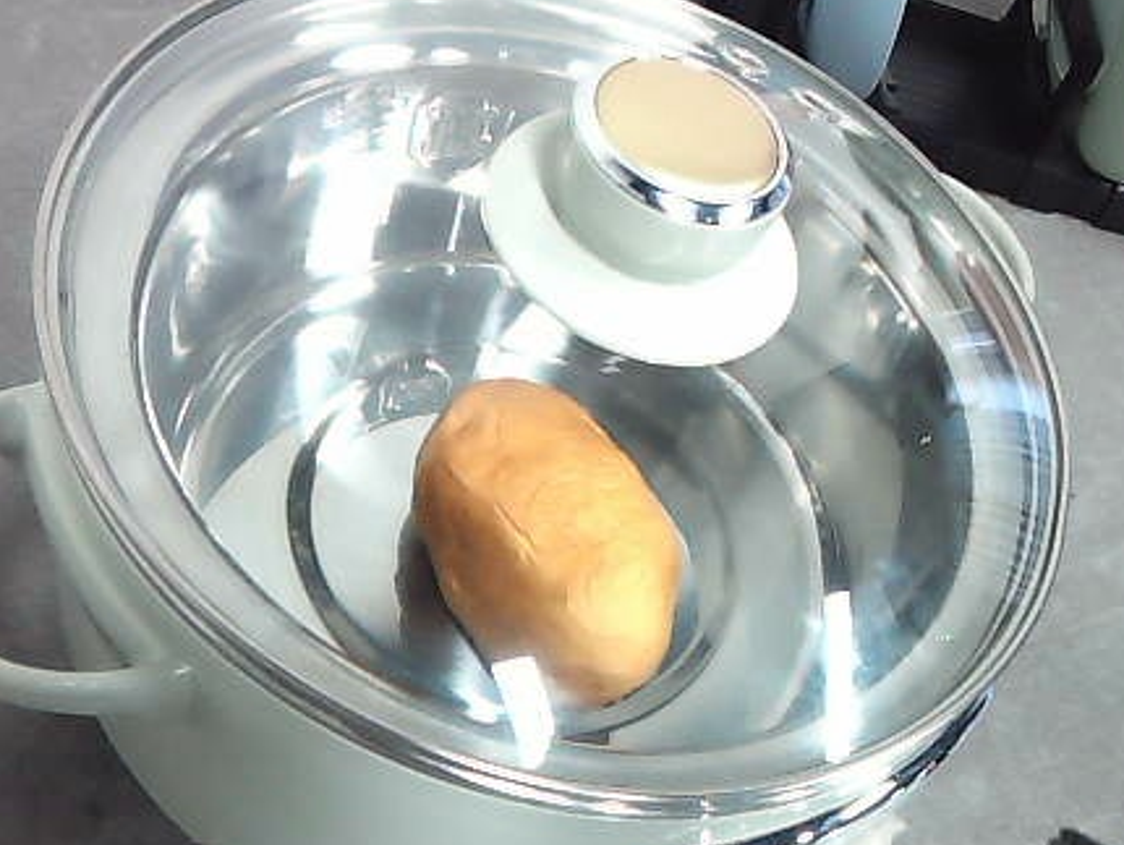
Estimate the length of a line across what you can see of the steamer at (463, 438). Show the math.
Real size ~ 22.7 cm
Endpoints: (41, 213), (979, 714)
Apparent size = sqrt((979 - 41)**2 + (714 - 213)**2) = 1063 px
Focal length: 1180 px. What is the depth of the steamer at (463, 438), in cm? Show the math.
Distance from the camera = focal length * real size / apparent size = 1180 * 22.7 / 1063 = 25.2 cm
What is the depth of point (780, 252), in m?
0.258
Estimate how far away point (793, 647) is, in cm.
36.5
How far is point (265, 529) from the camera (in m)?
0.332
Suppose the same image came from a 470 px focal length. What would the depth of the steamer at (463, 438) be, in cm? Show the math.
Distance from the camera = focal length * real size / apparent size = 470 * 22.7 / 1063 = 10.0 cm
